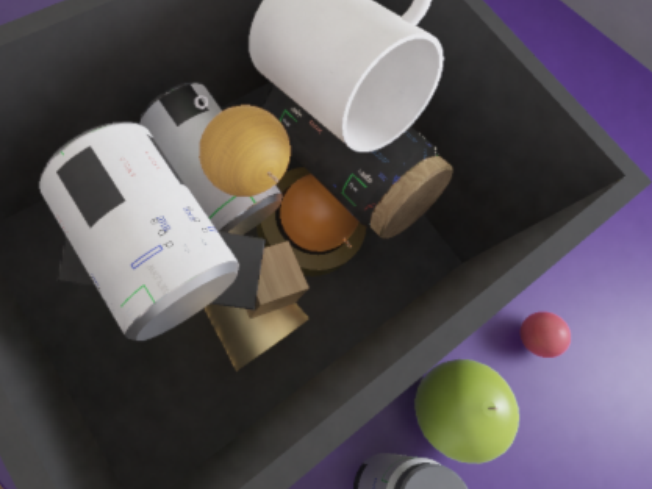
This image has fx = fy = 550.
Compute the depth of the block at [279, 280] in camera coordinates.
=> 0.403 m
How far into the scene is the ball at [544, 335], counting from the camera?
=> 0.540 m
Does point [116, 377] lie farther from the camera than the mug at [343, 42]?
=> Yes
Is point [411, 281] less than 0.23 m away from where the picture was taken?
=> No
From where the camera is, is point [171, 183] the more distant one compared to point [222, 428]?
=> No
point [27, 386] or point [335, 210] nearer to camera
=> Point [27, 386]
